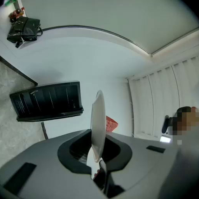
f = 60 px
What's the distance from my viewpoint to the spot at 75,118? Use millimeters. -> About 1270 millimeters.
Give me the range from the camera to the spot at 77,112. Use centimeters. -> About 70.5 centimeters.
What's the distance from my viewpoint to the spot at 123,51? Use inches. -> It's about 26.6 inches away.
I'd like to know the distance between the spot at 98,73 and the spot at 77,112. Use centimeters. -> Around 98.3 centimeters.
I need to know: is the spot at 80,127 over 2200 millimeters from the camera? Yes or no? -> No.
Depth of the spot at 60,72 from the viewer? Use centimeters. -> It's about 87.1 centimeters away.
